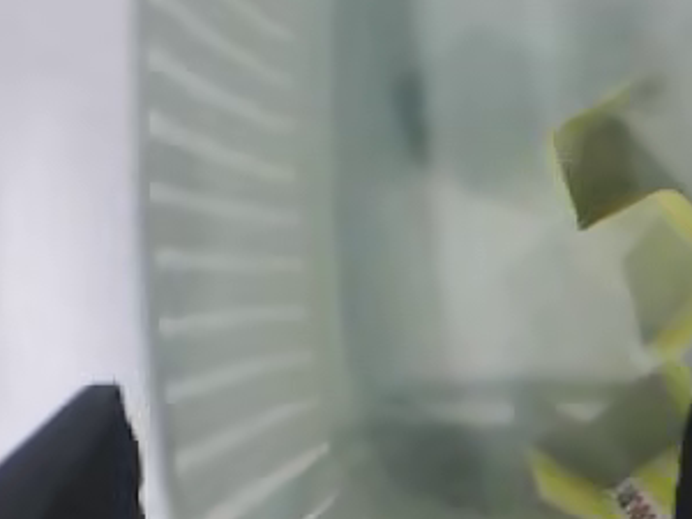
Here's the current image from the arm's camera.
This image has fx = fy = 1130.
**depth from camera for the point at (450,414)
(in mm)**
257

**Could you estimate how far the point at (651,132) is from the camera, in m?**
0.251

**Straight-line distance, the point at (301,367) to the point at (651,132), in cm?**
9.4

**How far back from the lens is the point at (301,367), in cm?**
24.7

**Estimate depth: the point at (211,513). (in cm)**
19.1

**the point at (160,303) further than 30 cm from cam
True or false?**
false

